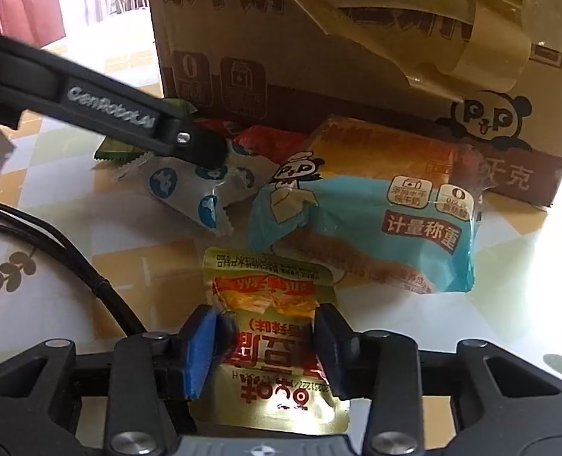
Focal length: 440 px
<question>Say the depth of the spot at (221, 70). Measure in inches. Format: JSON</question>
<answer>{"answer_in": 11.2}</answer>
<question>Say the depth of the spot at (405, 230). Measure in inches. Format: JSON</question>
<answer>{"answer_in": 7.0}</answer>
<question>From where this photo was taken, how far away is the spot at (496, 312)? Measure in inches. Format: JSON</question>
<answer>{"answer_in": 7.1}</answer>
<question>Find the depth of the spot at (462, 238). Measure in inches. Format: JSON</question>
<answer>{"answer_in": 6.5}</answer>
